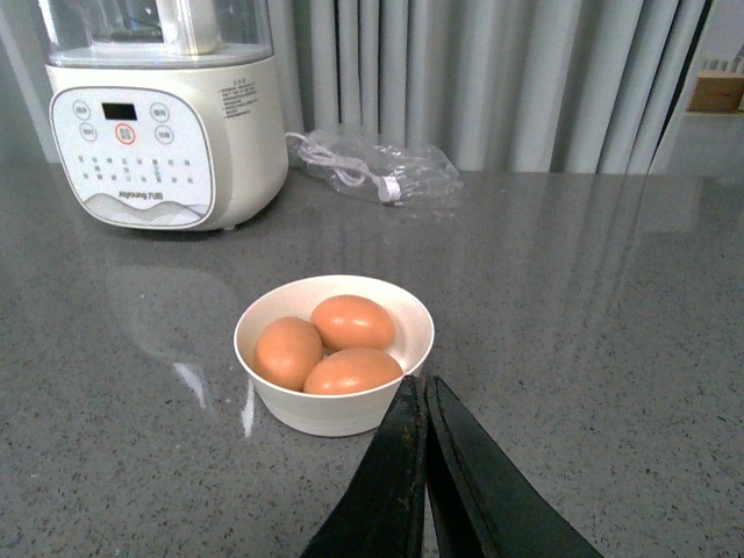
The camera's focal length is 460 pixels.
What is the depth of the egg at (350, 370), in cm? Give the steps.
Actual size ≈ 5.1 cm
Edges: (308, 377), (397, 364)
Size in pixels = √((397 - 308)² + (377 - 364)²) = 90 px
Depth = focal length · actual size / size in pixels = 460 · 5.1 / 90 = 26.1 cm
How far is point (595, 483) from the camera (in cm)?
24.2
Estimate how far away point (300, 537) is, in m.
0.216
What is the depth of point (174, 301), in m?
0.384
